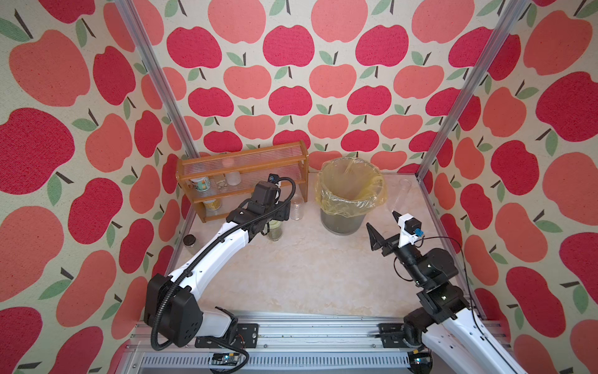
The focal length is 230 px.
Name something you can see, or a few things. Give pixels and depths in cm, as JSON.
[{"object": "small glass jar on shelf", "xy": [222, 186], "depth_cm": 96.4}, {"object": "metal mesh trash bin", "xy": [334, 223], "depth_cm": 97.3}, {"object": "white bottle on shelf", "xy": [233, 178], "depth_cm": 97.1}, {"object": "yellow container lower shelf", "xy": [214, 204], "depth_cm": 103.4}]
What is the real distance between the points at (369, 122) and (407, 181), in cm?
31.8
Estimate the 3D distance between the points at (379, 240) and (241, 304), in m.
0.546
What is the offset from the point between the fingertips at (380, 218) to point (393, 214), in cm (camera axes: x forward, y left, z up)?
0.8, -4.5, 1.2
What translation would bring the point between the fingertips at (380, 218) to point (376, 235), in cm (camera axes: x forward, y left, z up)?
-6.5, 3.2, -3.9
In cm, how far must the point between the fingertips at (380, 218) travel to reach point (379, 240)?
10.0
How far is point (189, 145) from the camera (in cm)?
109.6
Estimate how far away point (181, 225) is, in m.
1.070
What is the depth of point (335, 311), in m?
0.806
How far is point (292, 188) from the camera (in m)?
0.632
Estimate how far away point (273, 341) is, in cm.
74.8
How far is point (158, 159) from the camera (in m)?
0.892
